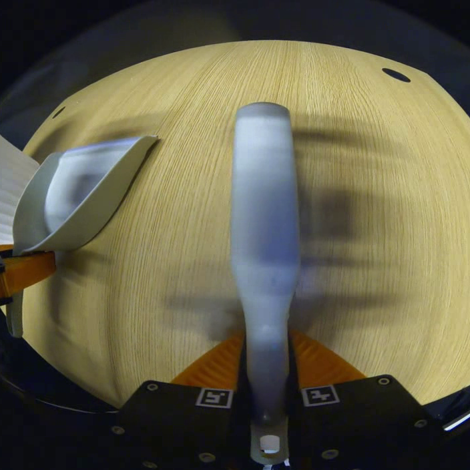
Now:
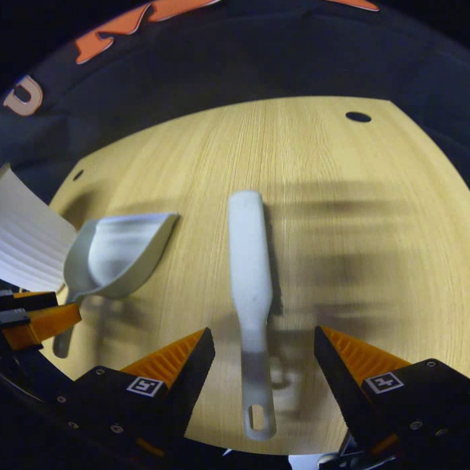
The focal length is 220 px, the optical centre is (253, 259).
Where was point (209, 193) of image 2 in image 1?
[204, 116]
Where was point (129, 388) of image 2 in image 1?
on the gripper
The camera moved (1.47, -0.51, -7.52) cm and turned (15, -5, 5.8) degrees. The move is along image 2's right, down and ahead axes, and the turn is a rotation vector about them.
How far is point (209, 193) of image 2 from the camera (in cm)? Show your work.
Same point in image 1: (204, 116)
Lens distortion: too large to triangulate
Depth ≈ 29.6 cm
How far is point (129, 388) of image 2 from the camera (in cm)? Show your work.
Same point in image 1: it moves with the camera, so can't triangulate
Depth ≈ 6.3 cm
